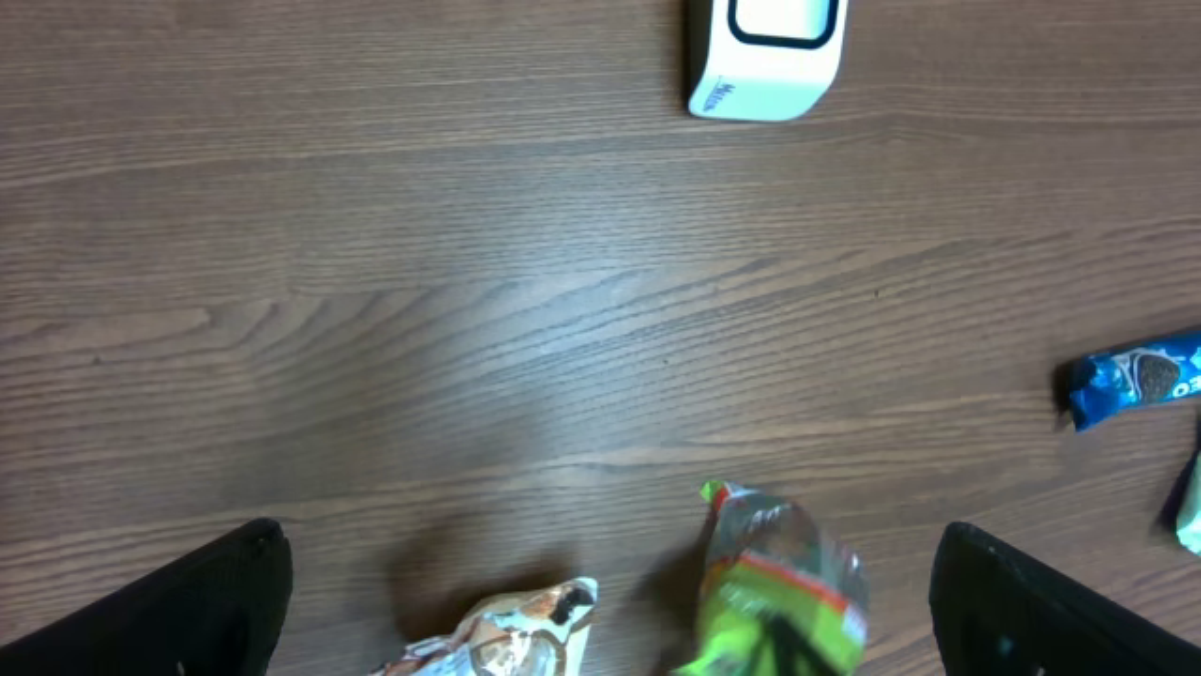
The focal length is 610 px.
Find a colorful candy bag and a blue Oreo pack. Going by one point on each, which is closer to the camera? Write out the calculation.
Colorful candy bag: at (781, 622), depth ≈ 31.3 cm
Blue Oreo pack: at (1149, 374), depth ≈ 47.5 cm
Compare the depths: 31.3 < 47.5
Closer to the camera: colorful candy bag
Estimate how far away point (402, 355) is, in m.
0.390
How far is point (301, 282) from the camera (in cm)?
38.0
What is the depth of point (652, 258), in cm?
42.5
